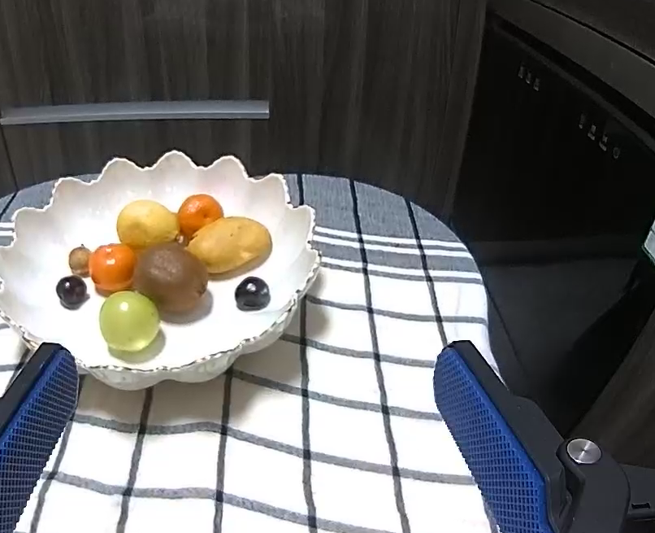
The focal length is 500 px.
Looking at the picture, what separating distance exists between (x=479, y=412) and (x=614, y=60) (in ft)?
1.82

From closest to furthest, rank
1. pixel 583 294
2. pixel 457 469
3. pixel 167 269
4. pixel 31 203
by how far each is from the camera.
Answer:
pixel 457 469 → pixel 167 269 → pixel 31 203 → pixel 583 294

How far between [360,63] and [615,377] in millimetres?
700

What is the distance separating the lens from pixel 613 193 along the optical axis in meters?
0.52

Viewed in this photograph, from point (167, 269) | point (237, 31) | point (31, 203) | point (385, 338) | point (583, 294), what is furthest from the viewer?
point (237, 31)

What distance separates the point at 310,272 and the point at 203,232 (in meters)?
0.12

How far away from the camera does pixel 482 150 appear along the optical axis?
916 mm

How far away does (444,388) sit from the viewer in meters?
0.11

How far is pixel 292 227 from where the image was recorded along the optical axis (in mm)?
455

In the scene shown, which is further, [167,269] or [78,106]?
[78,106]

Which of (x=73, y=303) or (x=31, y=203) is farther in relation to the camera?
(x=31, y=203)

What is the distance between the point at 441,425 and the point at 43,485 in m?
0.29

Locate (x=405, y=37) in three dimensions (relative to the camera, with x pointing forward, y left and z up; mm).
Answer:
(871, -157, 425)

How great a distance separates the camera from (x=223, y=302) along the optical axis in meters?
0.44

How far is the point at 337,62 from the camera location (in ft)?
2.93

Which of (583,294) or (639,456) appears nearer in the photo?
(639,456)

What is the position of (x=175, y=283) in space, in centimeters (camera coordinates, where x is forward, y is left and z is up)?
(39.3, 12.2, -1.5)

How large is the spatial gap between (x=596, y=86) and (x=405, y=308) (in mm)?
371

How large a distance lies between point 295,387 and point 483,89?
2.362 feet

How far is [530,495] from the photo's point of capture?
7.5 centimetres

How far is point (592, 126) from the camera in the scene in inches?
21.69

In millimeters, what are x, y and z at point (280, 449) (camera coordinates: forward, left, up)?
(340, 30, -130)

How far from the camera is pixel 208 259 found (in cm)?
44.2
